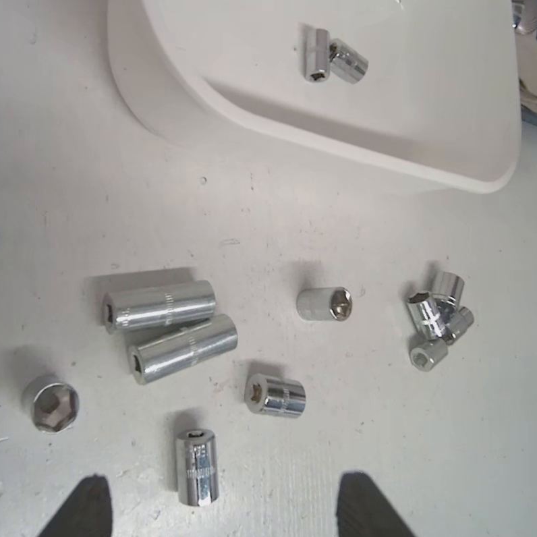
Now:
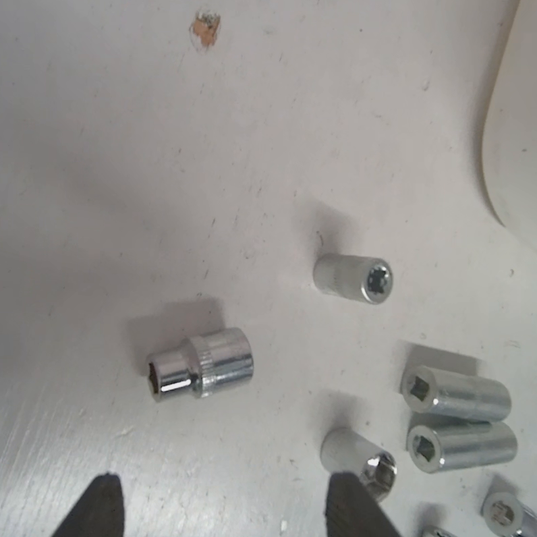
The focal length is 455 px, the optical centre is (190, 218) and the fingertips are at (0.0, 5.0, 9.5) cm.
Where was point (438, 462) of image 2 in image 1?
[146, 372]
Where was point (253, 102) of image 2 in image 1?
out of view
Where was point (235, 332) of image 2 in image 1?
out of view
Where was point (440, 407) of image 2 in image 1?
[126, 324]
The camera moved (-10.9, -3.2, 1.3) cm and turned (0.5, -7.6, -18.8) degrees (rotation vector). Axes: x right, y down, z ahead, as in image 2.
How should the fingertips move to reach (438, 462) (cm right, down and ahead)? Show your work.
Same point in image 1: (146, 372)
Lens distortion: small
Without the rotation = (146, 372) rotated by (-0.5, 7.6, 18.8) degrees = (158, 362)
Shift in x = 158 - 438 = -280 px
Pixels from centre = 158 - 190 = -32 px
Depth = (focal length * move right - pixels from centre * move ahead) / shift = (455 * (-10.9) - (-32) * 1.3) / (-280) = (-4959.5 - (-41.6)) / (-280) = -4917.9 / (-280) = 17.6 cm
Right of the camera ≈ 9.6 cm
Down from the camera ≈ 8.8 cm
Offset = (right, down, depth) - fingertips = (9.6, 8.8, 17.6) - (0.0, 5.0, 9.5) = (9.6, 3.8, 8.1) cm
Would the fingertips close on that exact spot? no
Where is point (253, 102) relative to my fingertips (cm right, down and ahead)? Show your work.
Same point in image 1: out of view, so can't triangulate
Depth ≈ 15.1 cm
Right of the camera ≈ 2.1 cm
Down from the camera ≈ -3.6 cm
Offset = (right, down, depth) - fingertips = (2.1, -3.6, 15.1) - (0.0, 5.0, 9.5) = (2.1, -8.6, 5.6) cm
Would the fingertips close on that exact spot? no
